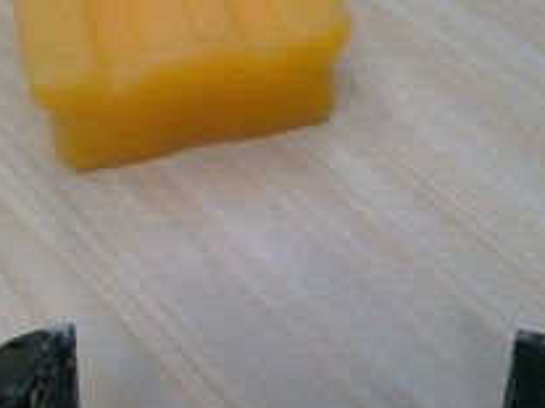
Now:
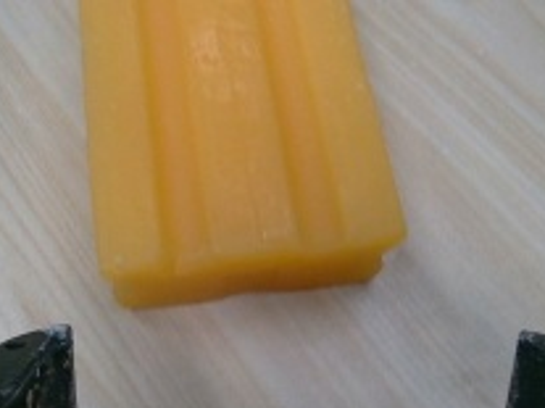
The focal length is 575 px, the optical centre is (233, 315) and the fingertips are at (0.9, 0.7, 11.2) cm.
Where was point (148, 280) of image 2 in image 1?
[84, 102]
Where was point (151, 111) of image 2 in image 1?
out of view
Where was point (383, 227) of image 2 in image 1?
[323, 18]
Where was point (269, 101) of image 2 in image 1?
out of view
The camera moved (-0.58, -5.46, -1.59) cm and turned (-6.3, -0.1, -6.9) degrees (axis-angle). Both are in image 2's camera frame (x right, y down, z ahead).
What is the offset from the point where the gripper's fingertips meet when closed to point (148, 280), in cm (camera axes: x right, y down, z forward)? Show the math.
Same point in image 1: (84, 102)
Lens distortion: small
Corrected for the turn = (84, 102) rotated by (6.3, 0.1, 6.9) degrees = (109, 9)
Disparity in y = 9 - 280 = -271 px
Pixels from centre = 9 - 315 = -306 px
Depth = (focal length · move down - pixels from centre · move ahead) / disparity = (575 · (-5.46) - (-306) · (-1.59)) / (-271) = (-3139.5 - 486.54) / (-271) = -3626.04 / (-271) = 13.4 cm
Right of the camera = (x - centre x) · depth / focal length = (148 - 233) · 13.4 / 575 = -2.0 cm
Down from the camera = (y - centre y) · depth / focal length = (280 - 315) · 13.4 / 575 = -0.8 cm
From the fingertips = (right, down, depth) - fingertips = (-2.0, -0.8, 13.4) - (0.9, 0.7, 11.2) = (-2.9, -1.5, 2.2) cm
Between the fingers? no
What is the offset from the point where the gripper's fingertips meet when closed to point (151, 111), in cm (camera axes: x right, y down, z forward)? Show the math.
Same point in image 1: out of view, so can't triangulate
Depth by eye ≈ 14.0 cm
Right of the camera = (x - centre x) · depth / focal length = (151 - 233) · 14.0 / 575 = -2.0 cm
Down from the camera = (y - centre y) · depth / focal length = (111 - 315) · 14.0 / 575 = -5.0 cm
From the fingertips = (right, down, depth) - fingertips = (-2.0, -5.0, 14.0) - (0.9, 0.7, 11.2) = (-2.9, -5.7, 2.8) cm
Between the fingers? no
